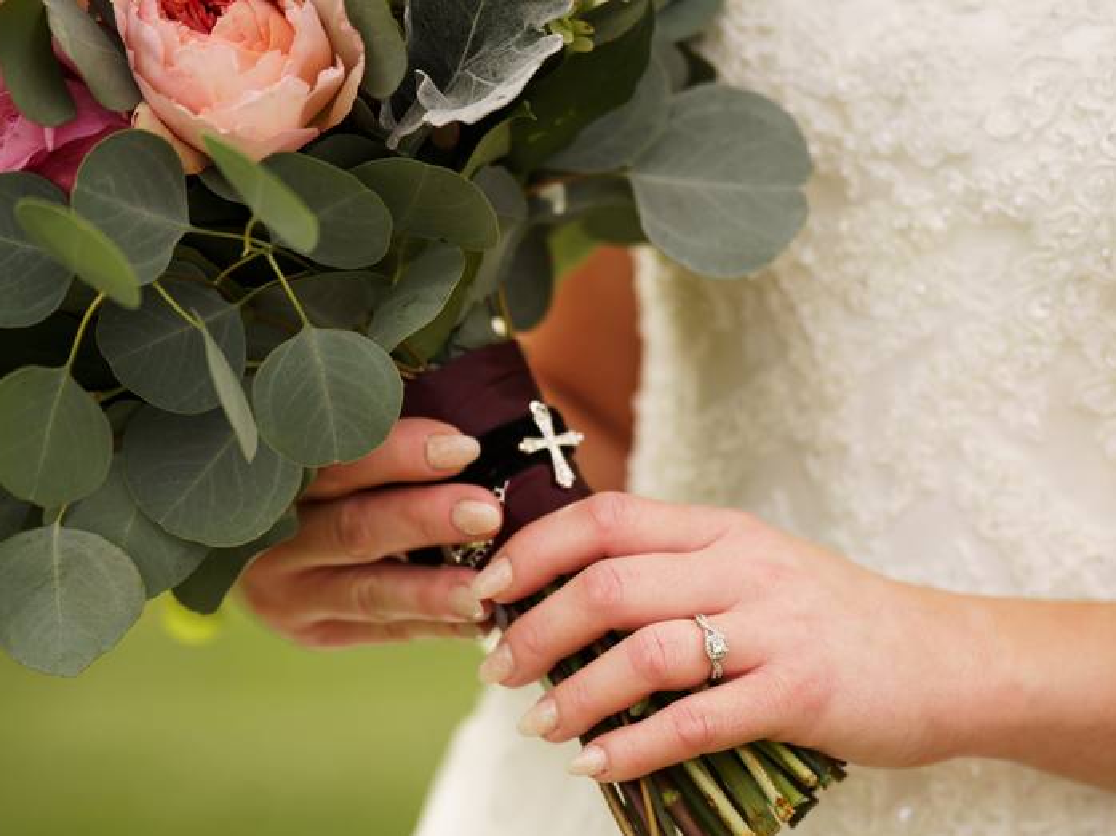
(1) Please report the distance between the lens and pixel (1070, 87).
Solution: 70 cm
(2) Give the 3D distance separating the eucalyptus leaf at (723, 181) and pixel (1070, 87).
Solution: 12 cm
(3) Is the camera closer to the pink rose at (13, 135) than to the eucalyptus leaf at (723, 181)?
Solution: yes
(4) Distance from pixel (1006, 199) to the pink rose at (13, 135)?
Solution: 32 cm
